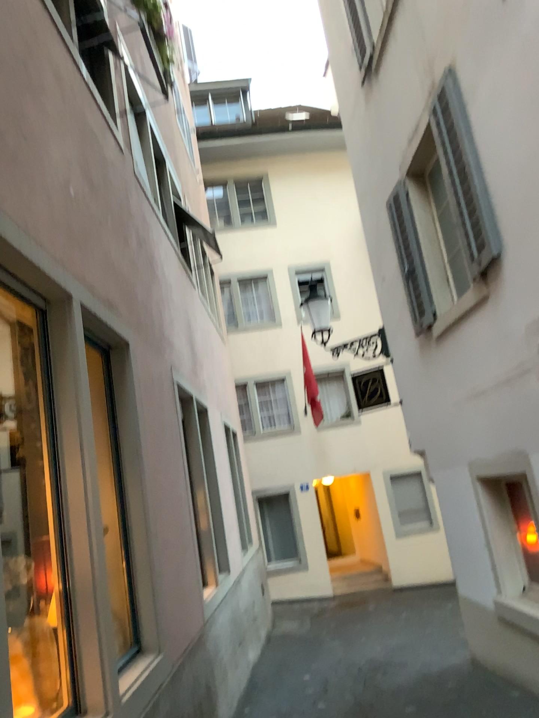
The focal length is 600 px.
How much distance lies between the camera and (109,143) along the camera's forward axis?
478 cm

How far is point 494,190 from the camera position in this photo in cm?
412

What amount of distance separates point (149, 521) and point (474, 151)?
341 cm

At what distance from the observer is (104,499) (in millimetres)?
3877

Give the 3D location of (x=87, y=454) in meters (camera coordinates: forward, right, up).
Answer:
(3.00, -0.91, -0.52)

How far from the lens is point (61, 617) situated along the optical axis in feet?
9.46

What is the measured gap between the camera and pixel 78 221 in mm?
3498

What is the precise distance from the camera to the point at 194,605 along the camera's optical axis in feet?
15.1

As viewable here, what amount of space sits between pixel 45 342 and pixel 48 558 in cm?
107

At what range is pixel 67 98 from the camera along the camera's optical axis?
372 centimetres

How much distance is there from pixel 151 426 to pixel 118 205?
1735 mm

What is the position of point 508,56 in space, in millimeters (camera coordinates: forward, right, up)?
(3697, 1482, 1826)

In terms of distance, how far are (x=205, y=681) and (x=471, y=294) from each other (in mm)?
3572

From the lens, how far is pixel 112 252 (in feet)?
13.7

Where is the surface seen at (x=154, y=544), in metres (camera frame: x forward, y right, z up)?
(3.91, -0.74, -1.26)

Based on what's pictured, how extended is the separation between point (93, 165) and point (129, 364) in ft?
4.50

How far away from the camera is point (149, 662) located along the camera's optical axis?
3.31 metres
